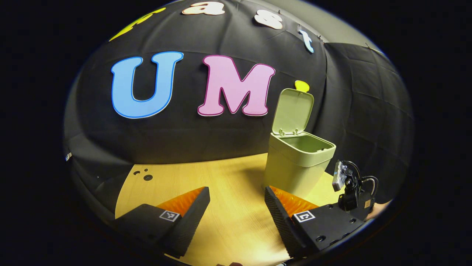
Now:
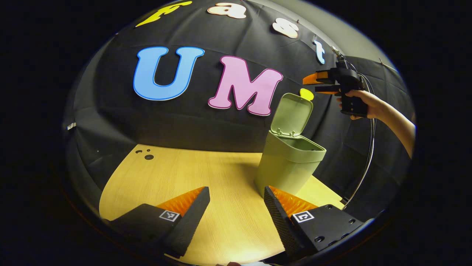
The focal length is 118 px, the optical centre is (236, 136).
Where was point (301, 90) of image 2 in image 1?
[296, 82]
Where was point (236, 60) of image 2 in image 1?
[221, 59]
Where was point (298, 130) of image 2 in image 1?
[301, 126]
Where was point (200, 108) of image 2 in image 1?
[190, 118]
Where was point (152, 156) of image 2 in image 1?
[151, 176]
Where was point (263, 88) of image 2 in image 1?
[255, 86]
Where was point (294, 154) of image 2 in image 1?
[303, 158]
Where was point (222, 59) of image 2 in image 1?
[205, 60]
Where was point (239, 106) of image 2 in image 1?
[233, 110]
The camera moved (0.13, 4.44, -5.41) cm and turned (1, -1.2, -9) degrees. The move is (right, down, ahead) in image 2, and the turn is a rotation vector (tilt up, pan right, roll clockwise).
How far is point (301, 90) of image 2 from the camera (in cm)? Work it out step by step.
In image 1: (296, 82)
Lens distortion: too large to triangulate
Depth by eye ≈ 64.0 cm
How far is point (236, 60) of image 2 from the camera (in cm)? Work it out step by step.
In image 1: (221, 59)
Lens distortion: too large to triangulate
Depth by eye ≈ 45.7 cm
